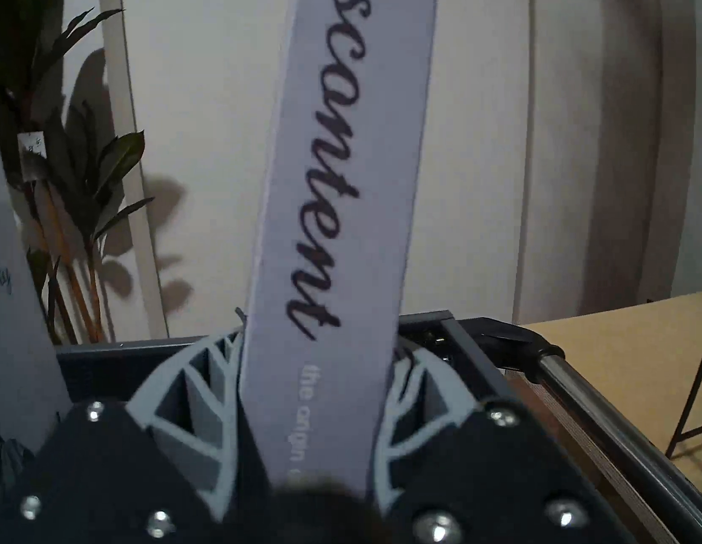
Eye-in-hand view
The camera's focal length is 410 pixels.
estimated depth of the spot at pixel (673, 51): 1.42 metres
how much farther the spot at pixel (602, 293) is than the spot at pixel (202, 127): 0.57 metres
depth reading for the spot at pixel (199, 224): 1.41 metres
nearer item, the spot at pixel (540, 449) vs the spot at pixel (684, 354): the spot at pixel (540, 449)
viewer distance to the spot at pixel (120, 294): 1.26 metres
distance from the spot at pixel (120, 294) to the spot at pixel (202, 127): 0.62 metres
